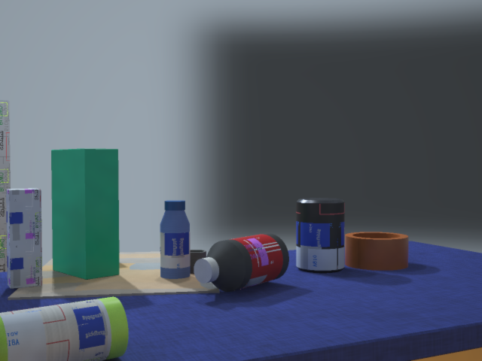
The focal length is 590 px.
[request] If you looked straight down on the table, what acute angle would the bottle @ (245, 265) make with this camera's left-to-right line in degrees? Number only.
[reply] 52
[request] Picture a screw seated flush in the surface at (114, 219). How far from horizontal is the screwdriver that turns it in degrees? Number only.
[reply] 0
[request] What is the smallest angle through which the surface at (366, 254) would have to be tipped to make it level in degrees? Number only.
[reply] 90
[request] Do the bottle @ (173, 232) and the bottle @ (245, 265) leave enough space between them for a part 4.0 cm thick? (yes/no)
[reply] yes
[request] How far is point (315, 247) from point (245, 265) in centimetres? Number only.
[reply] 18.9
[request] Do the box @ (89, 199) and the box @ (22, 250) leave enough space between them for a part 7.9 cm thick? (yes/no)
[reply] no
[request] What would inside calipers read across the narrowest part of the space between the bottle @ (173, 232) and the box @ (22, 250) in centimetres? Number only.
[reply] 16.1
